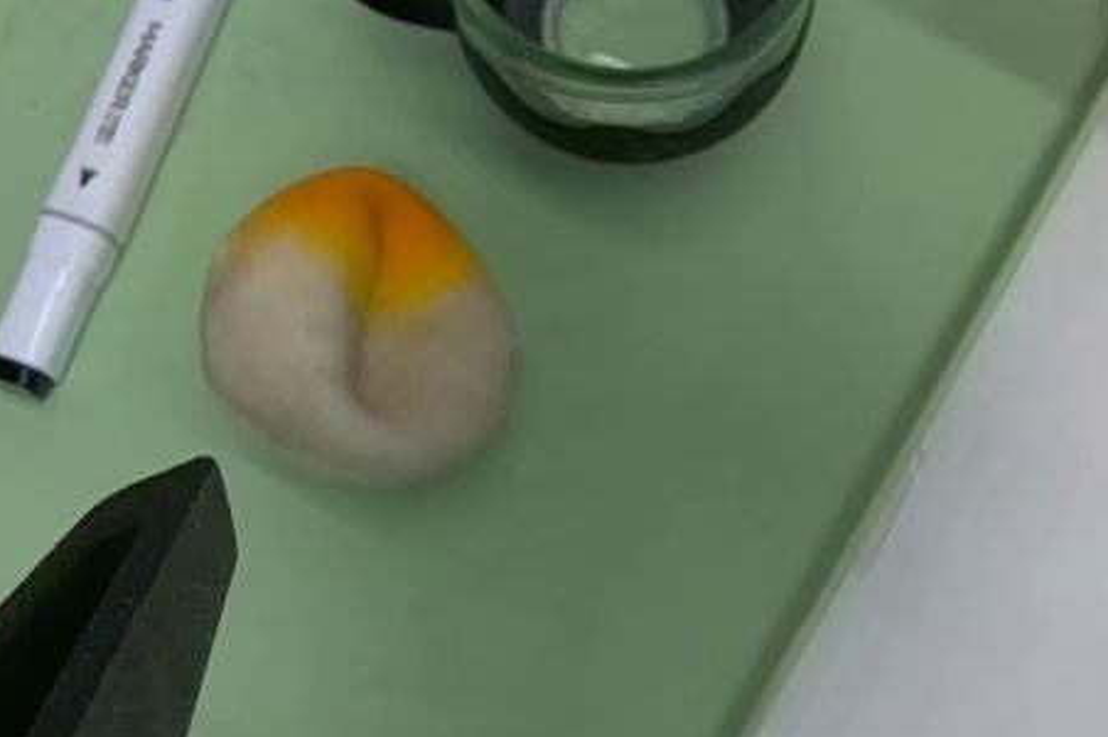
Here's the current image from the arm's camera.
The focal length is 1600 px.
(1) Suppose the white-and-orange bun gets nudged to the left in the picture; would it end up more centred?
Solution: No
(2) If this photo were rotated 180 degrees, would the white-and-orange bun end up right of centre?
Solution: Yes
